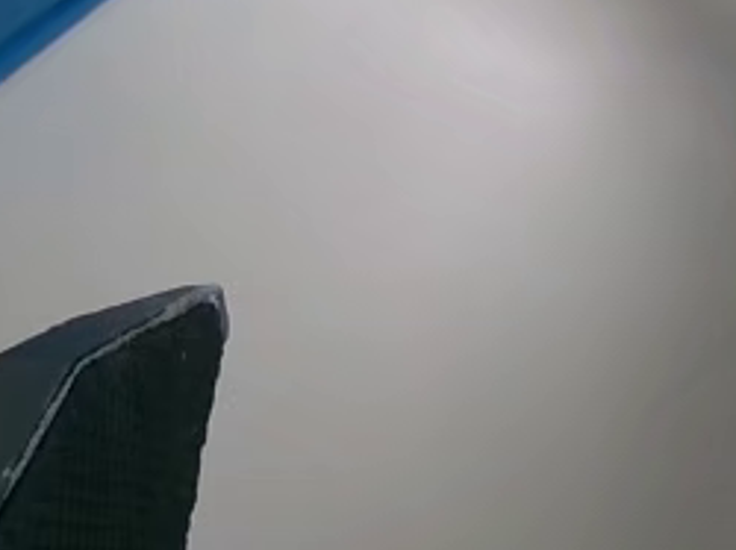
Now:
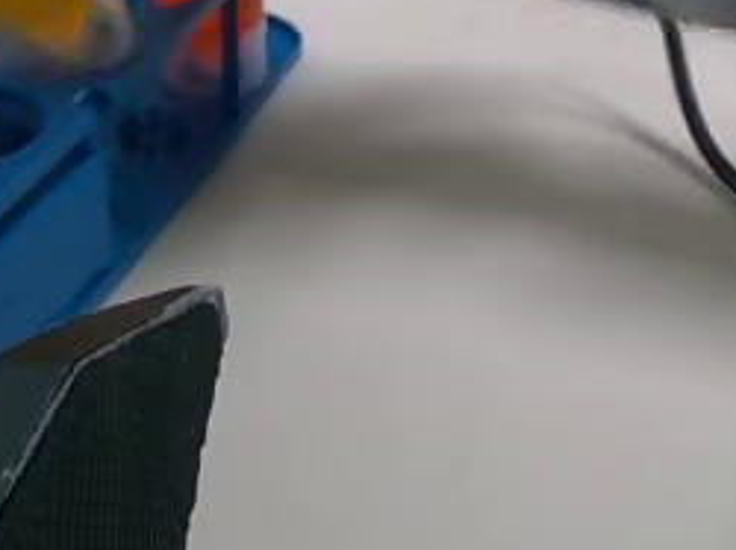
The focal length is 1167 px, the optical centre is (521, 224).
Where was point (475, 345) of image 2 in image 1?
[401, 105]
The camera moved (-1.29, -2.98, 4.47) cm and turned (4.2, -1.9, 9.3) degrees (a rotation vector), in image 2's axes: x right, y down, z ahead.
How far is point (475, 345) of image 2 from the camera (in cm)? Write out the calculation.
Same point in image 1: (401, 105)
Lens distortion: small
With the camera's turn undone = (401, 105) rotated by (-4.2, 1.9, -9.3) degrees = (430, 208)
Parallax in y = 208 - 345 = -137 px
Pixels from centre = 208 - 224 = -16 px
Depth = (focal length · move down - pixels from centre · move ahead) / parallax = (1167 · (-2.98) - (-16) · 4.47) / (-137) = (-3477.66 - (-71.52)) / (-137) = -3406.14 / (-137) = 24.9 cm
